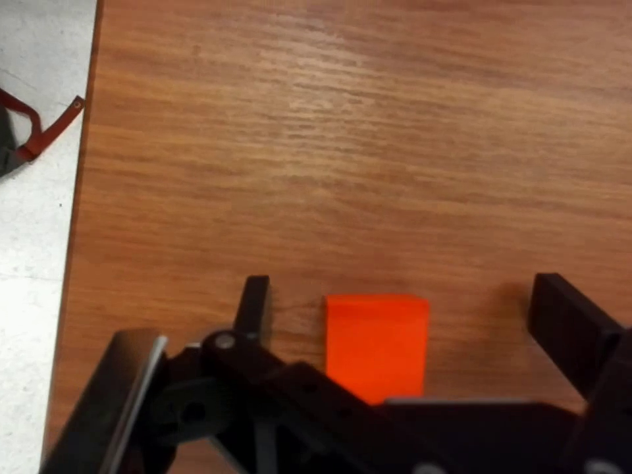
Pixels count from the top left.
camera depth of the surface at <272, 83> (millimetres): 178
the block at <377, 349> to the surface at <459, 454> dist (millimetres): 71
